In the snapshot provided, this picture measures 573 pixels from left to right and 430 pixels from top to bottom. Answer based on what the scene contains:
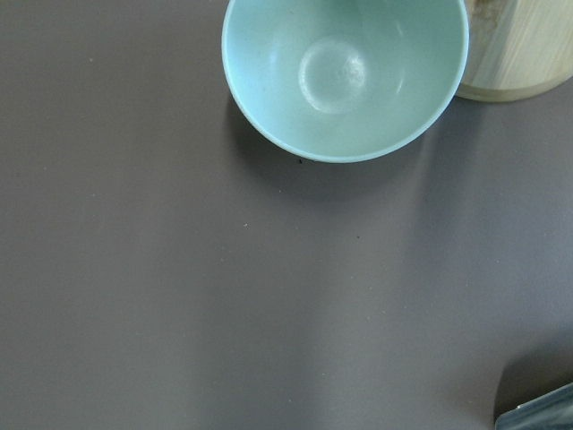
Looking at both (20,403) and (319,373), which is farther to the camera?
(20,403)

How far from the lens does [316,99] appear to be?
27.9 centimetres

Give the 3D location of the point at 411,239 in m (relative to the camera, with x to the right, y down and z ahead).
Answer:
(0.083, 0.018, 0.279)

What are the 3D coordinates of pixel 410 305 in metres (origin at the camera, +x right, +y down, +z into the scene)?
(0.083, 0.062, 0.279)

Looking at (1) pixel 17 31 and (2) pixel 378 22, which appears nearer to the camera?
(2) pixel 378 22

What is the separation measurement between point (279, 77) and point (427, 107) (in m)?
0.097

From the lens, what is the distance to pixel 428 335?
0.278 meters

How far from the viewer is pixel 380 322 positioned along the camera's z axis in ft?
0.923

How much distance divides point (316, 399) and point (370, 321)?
66 millimetres

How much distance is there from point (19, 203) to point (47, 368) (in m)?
0.123

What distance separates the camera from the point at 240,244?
0.290 metres

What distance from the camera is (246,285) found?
290 mm

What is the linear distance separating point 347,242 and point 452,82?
11.8 cm

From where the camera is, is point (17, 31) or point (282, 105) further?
point (17, 31)

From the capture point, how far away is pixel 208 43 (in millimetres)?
292

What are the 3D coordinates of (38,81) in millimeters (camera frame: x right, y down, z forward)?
(-184, -98, 304)

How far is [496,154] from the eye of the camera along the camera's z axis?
0.274 m

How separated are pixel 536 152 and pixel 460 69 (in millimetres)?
95

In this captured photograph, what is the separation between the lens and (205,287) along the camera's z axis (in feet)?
0.960

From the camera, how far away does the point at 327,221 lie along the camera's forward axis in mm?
285

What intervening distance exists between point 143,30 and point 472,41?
0.738 feet
